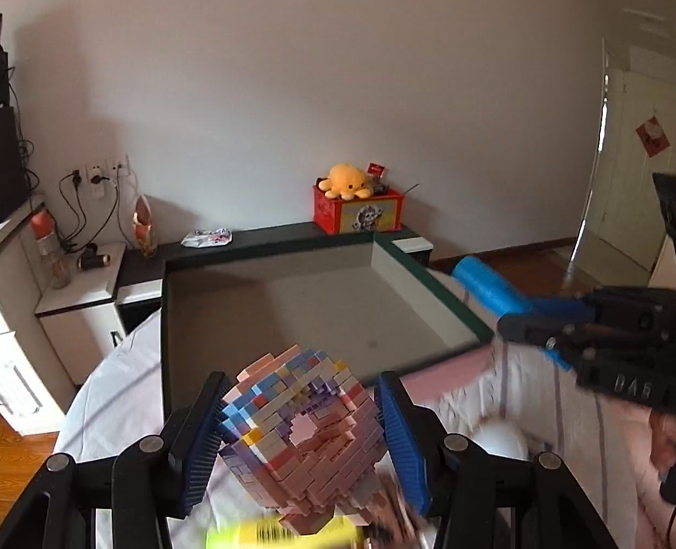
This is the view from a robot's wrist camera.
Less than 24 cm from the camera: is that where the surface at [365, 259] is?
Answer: no
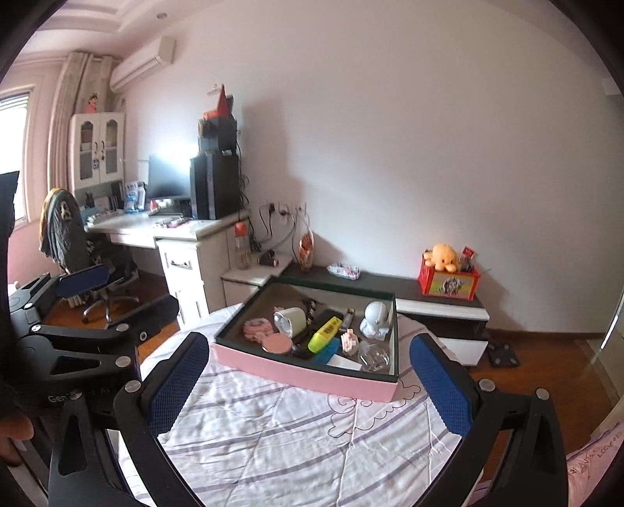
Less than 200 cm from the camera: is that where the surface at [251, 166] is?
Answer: yes
